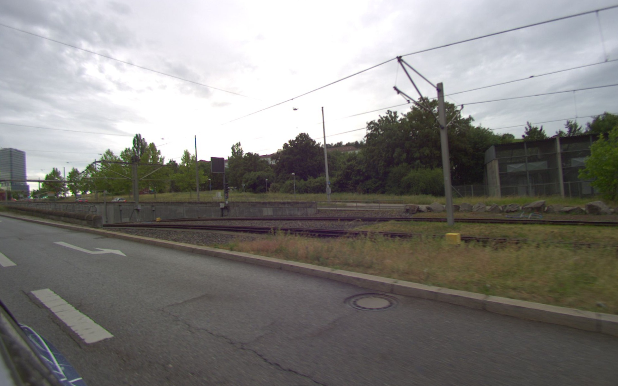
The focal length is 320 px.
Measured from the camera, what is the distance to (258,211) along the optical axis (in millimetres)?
32691

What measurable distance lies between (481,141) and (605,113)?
52.5 ft

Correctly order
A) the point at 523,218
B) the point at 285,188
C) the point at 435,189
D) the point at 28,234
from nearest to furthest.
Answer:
the point at 28,234, the point at 523,218, the point at 435,189, the point at 285,188

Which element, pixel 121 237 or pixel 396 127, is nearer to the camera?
pixel 121 237

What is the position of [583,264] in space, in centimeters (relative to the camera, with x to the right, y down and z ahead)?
(474, 120, 544)

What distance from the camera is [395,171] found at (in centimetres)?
4476

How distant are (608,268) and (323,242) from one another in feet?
24.5

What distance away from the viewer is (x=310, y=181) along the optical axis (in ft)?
190

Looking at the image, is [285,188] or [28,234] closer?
[28,234]

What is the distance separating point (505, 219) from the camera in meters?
17.0

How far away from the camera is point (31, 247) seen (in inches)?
393

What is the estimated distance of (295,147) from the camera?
67225 mm

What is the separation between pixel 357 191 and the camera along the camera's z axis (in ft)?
167

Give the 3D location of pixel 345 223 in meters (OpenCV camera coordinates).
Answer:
(2.46, 1.81, 19.17)

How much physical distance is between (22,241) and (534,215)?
2367cm

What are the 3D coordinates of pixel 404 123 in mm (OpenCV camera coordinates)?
(15085, -9936, 48170)

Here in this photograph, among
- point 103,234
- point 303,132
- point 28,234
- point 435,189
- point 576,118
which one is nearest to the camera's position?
point 103,234

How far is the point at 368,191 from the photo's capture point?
5089 centimetres

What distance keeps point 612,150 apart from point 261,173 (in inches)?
2405

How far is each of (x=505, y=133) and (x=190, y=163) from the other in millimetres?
56826

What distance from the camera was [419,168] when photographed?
42.8 meters

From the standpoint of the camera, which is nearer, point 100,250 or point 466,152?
point 100,250

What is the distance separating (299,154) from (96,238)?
55.7 m
